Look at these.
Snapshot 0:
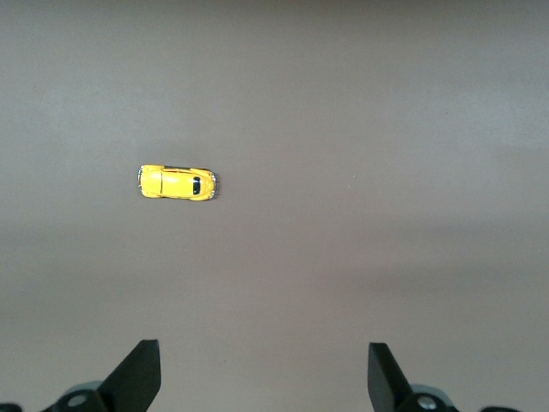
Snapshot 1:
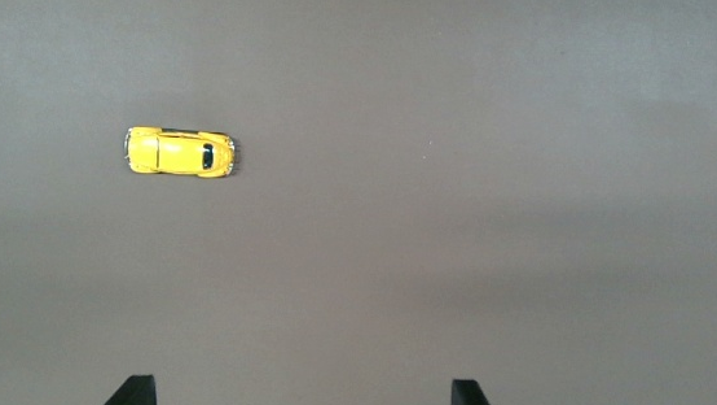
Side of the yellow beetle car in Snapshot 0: left.
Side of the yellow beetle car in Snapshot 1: left.
